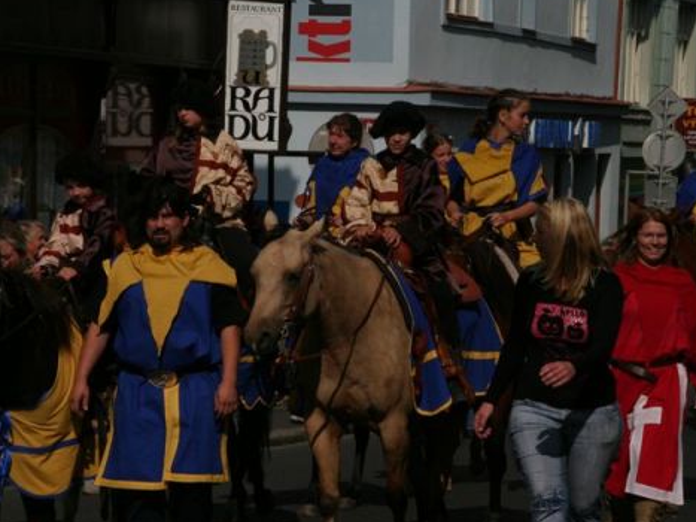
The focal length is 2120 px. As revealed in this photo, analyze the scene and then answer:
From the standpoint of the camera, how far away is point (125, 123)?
23139mm

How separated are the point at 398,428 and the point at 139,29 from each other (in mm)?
12457

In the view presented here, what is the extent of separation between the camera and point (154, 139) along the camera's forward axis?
23785 millimetres

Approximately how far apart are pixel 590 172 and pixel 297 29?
10815 mm

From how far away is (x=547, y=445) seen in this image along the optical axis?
9295mm

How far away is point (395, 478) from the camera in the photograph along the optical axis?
11129 millimetres

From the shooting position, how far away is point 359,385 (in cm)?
1109

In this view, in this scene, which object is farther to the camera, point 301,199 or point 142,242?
point 301,199

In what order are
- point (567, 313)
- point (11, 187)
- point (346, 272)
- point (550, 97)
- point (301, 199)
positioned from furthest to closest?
point (550, 97) > point (11, 187) > point (301, 199) > point (346, 272) > point (567, 313)

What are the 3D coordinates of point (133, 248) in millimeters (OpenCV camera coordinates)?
(-973, -57, 9601)

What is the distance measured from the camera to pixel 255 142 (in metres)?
23.6

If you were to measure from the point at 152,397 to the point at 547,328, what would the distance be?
1.77 metres

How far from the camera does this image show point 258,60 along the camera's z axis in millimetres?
24474

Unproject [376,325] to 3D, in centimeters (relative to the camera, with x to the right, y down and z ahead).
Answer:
(15, 34, 1116)

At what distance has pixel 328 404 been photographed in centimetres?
1109

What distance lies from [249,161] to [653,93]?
2041 cm

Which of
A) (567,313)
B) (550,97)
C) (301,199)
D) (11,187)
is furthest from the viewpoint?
(550,97)

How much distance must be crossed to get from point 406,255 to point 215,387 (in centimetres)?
248

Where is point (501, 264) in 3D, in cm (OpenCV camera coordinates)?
(96, 2, 1325)

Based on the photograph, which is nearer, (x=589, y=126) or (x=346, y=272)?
(x=346, y=272)

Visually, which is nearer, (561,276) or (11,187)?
(561,276)

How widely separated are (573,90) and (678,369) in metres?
27.4

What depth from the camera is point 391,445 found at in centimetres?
1114
